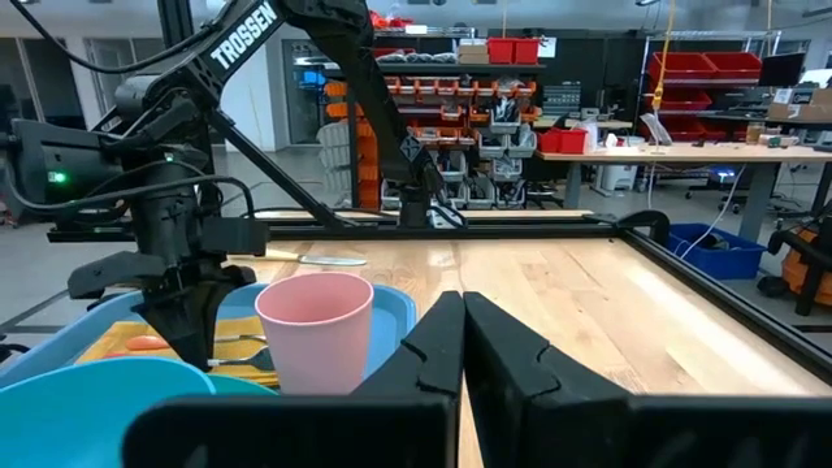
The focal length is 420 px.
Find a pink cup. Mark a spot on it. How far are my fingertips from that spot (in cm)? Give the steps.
Where the fingertips would meet: at (458, 308), depth ≈ 10.9 cm
Pink cup: at (313, 306), depth ≈ 31.5 cm
Ahead = object depth - fingertip depth = 31.5 - 10.9 = 20.6 cm
Right of the fingertips ≈ -8.8 cm
Down from the fingertips ≈ 3.4 cm
Distance = √(ahead² + right² + down²) = √(20.6² + (-8.8)² + 3.4²) = 22.7 cm
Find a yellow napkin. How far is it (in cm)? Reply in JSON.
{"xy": [235, 350], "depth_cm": 38.6}
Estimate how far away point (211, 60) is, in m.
0.391
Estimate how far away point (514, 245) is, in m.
0.673
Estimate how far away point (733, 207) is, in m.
3.143
